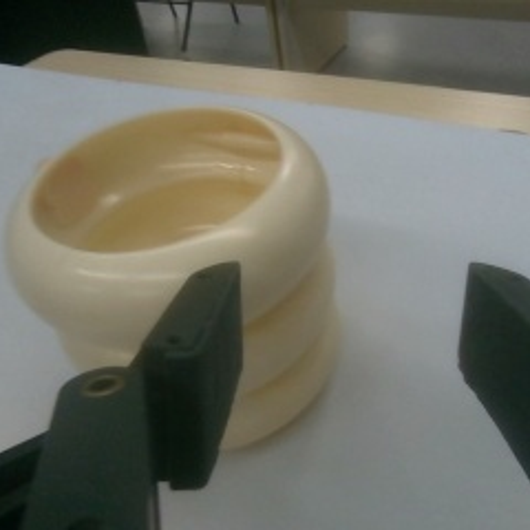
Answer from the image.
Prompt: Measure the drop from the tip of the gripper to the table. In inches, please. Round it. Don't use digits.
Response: four inches

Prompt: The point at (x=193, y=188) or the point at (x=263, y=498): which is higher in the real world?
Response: the point at (x=193, y=188)

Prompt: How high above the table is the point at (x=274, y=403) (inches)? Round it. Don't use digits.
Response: one inch

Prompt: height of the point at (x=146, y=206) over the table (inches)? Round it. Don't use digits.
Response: three inches

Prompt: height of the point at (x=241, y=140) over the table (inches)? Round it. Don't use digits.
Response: three inches

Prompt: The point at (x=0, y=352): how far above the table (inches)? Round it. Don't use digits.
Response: zero inches

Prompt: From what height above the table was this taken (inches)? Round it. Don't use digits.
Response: seven inches

